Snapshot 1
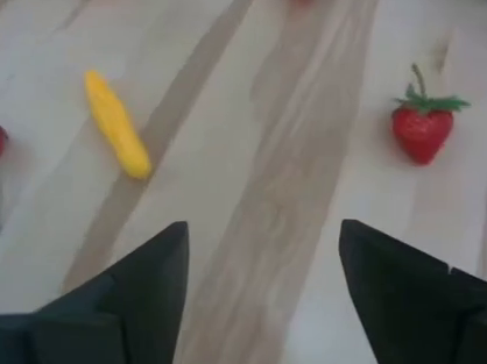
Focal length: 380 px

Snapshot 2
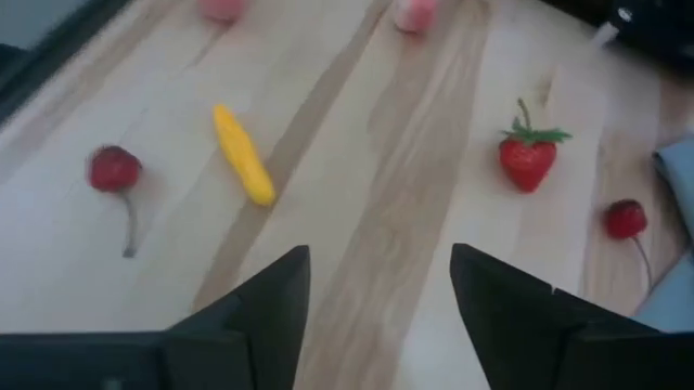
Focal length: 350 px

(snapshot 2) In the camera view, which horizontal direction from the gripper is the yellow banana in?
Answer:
left
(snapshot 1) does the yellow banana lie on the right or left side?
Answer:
left
